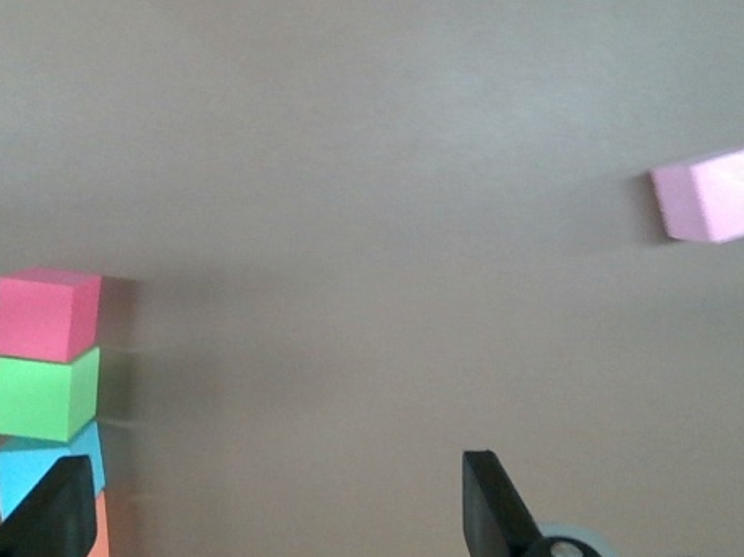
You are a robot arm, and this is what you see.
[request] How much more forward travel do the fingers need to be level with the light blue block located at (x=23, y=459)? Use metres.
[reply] 0.300 metres
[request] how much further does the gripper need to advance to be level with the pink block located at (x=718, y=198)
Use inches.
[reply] 11.5 inches
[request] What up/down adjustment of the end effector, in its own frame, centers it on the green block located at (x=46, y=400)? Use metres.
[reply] Down 0.102 metres
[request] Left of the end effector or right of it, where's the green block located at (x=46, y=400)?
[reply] Left
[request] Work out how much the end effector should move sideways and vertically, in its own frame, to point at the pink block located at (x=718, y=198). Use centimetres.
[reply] Right 30.1 centimetres, then up 5.2 centimetres
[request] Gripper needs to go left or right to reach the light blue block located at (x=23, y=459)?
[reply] Left
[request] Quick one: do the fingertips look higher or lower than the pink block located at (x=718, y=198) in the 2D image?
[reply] Lower
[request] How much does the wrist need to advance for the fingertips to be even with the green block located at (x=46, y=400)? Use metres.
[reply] 0.300 metres
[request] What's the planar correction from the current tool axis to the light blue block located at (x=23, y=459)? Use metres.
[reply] Left 0.214 metres, then down 0.148 metres
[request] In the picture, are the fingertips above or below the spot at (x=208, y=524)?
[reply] Above
